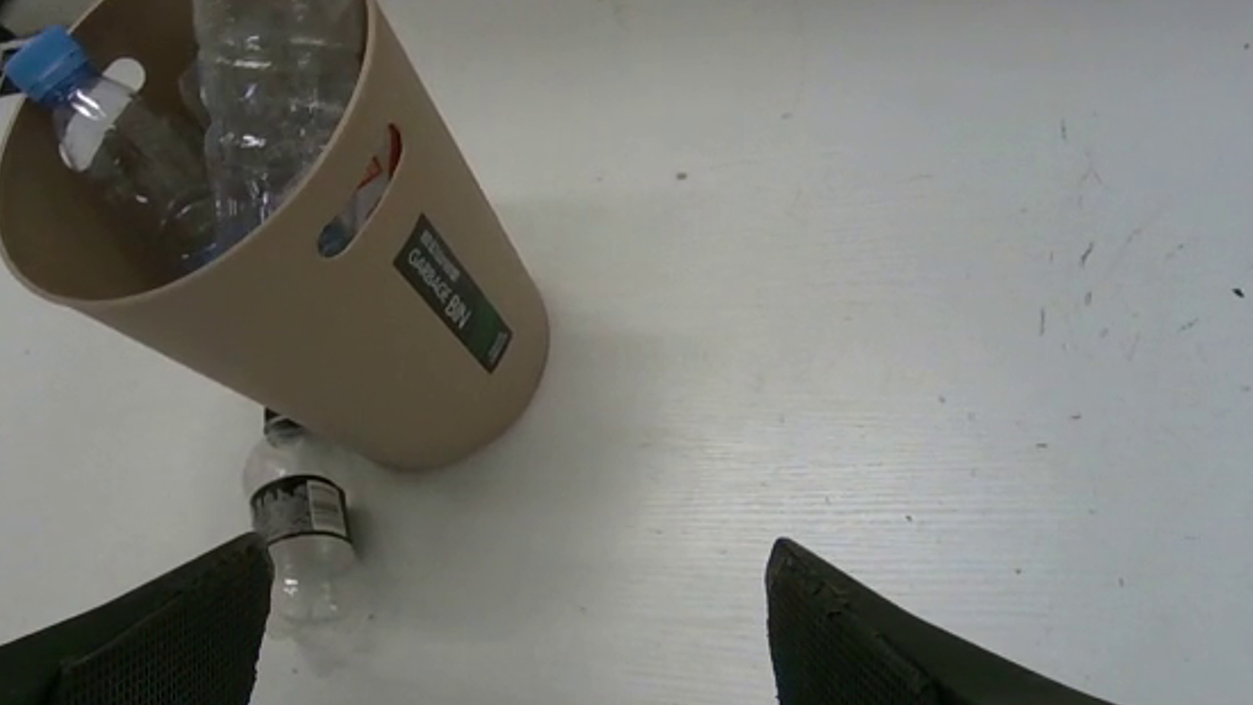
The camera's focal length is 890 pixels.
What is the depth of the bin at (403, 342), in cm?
40.2
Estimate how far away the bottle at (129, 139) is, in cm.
42.6
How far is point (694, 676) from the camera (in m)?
0.458
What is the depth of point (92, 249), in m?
0.432
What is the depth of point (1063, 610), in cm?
41.2
